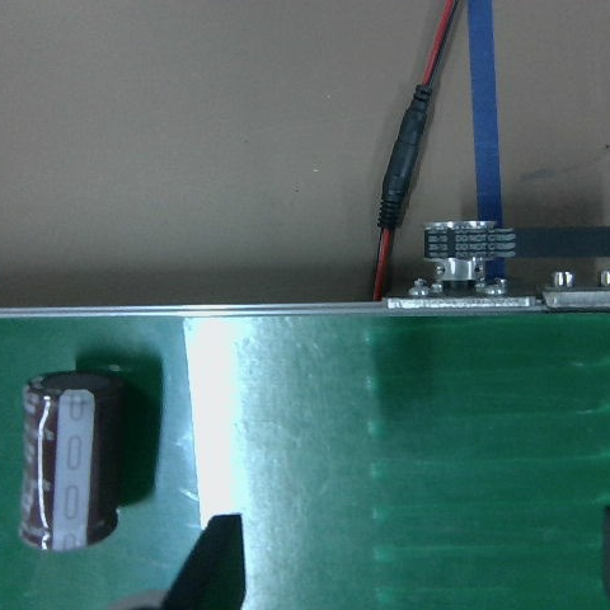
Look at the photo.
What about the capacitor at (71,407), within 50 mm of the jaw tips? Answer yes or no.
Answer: no
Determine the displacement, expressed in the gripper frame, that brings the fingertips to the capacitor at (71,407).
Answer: left: 114 mm, up: 21 mm, forward: 40 mm
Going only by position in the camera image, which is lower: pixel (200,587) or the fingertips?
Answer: pixel (200,587)
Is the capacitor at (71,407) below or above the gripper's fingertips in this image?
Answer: above
